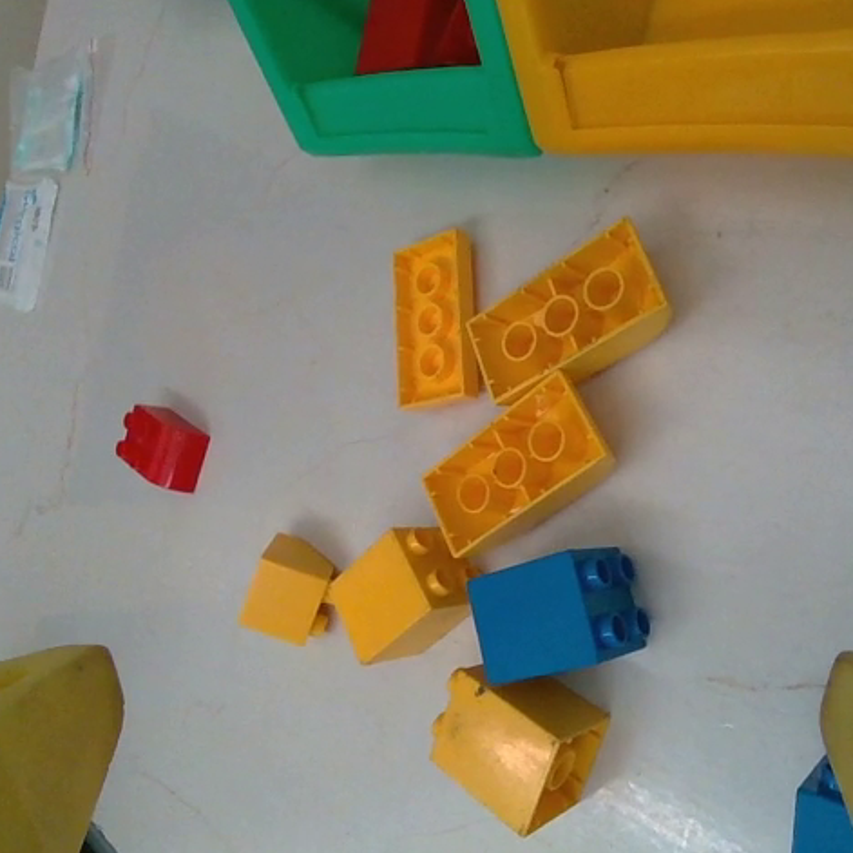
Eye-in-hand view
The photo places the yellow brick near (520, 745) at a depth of 7.9 inches.
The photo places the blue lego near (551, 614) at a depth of 7.9 inches.
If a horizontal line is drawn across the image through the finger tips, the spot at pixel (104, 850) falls below it.
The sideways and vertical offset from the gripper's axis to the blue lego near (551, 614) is 0.9 inches to the right and 2.5 inches down.
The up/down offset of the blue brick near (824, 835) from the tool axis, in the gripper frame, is 3.0 inches down.
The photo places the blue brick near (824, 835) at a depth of 6.1 inches.
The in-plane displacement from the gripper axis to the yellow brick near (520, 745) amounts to 0.6 inches to the right and 3.9 inches down.
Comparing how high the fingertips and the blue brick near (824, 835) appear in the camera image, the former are higher.
